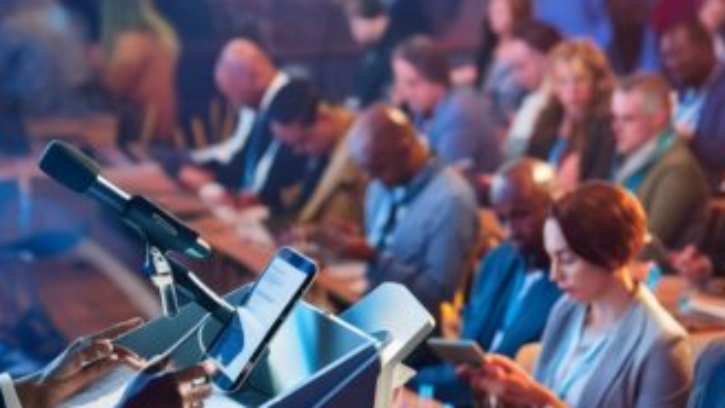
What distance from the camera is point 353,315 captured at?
99.0 inches

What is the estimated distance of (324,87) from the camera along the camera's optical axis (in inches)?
441

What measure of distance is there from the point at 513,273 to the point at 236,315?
3314 millimetres

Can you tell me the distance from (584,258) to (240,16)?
21.8 ft

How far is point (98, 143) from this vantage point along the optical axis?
10.2 metres

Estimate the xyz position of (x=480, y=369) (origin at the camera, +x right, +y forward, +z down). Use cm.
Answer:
(31, 449, 43)

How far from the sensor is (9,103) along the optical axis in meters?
9.99

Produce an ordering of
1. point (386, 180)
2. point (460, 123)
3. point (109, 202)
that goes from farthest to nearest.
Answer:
point (460, 123) → point (386, 180) → point (109, 202)

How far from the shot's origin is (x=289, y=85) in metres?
8.59

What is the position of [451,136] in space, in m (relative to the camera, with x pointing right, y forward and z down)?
(0.48, 9.27, -0.36)

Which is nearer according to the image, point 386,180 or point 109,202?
point 109,202

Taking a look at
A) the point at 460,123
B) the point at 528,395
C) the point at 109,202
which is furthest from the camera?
the point at 460,123

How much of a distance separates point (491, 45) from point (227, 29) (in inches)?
77.0

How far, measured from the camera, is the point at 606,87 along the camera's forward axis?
8.90 m

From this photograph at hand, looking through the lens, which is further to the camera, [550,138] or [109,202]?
[550,138]

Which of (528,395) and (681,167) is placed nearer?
(528,395)

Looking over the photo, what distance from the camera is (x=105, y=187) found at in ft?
7.56

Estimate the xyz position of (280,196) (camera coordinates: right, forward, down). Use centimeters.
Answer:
(-39, 820, -4)

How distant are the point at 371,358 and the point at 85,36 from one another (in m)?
8.55

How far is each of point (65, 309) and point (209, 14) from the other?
98.2 inches

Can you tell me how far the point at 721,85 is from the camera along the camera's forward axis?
392 inches

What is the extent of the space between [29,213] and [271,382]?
7.62 meters

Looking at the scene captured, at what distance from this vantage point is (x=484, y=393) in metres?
4.91
